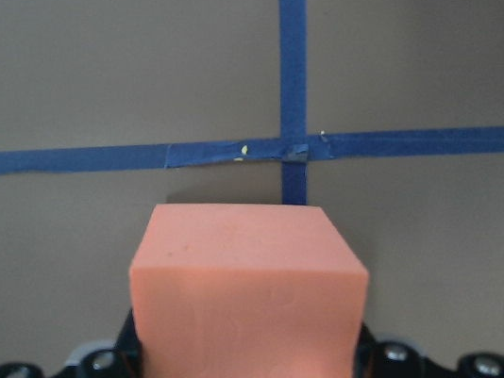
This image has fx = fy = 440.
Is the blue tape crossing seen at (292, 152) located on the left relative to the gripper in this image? No
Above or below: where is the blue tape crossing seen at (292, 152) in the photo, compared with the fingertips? Above
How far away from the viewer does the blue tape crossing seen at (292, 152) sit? 16.9 cm
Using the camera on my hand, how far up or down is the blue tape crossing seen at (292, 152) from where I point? Up: 5.7 cm
